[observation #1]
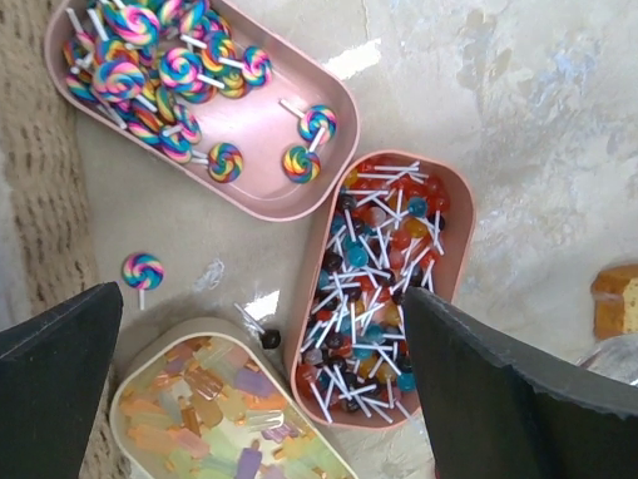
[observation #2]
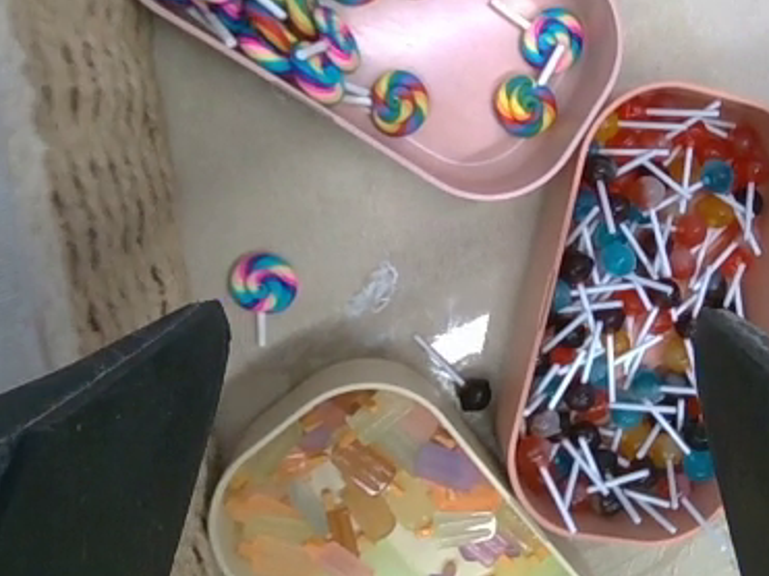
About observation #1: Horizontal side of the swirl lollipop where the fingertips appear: right
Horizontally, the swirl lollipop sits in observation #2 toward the left.
